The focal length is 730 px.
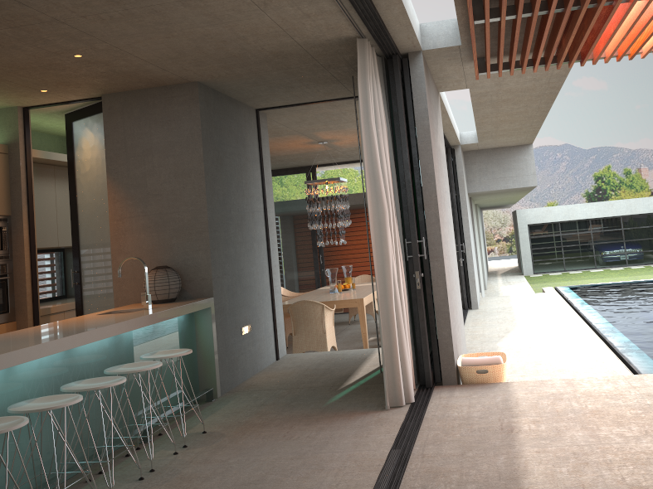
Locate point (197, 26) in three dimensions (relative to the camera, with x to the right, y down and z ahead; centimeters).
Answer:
(-94, -157, 518)

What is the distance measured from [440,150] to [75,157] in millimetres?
3863

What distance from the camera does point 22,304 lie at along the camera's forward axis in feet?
24.3

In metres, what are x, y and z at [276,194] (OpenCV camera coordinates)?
(-1.09, -1.11, 16.19)

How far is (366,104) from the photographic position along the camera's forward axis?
5.82 meters

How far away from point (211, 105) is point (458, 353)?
11.2 feet

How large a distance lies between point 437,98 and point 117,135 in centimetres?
351

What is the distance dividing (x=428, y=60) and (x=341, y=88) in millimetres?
1261

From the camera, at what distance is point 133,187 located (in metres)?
7.11

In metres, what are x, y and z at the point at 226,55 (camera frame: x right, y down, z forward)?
(-0.85, -1.59, 6.06)

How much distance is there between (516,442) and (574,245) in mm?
27499

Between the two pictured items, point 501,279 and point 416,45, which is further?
point 501,279

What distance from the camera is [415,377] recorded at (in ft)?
21.5

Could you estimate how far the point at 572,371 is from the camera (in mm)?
7957

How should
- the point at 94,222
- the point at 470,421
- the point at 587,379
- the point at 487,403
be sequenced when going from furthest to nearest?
the point at 94,222 → the point at 587,379 → the point at 487,403 → the point at 470,421

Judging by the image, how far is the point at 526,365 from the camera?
338 inches

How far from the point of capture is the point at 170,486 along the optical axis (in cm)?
448

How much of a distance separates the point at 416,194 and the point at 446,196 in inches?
59.0

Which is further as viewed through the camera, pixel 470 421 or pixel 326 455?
pixel 470 421

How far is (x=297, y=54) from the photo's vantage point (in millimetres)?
6226

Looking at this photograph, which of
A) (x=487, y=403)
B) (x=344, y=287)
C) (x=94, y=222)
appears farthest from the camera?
(x=344, y=287)

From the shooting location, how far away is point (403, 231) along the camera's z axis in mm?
6708

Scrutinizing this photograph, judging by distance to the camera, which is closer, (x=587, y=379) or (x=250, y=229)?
(x=587, y=379)
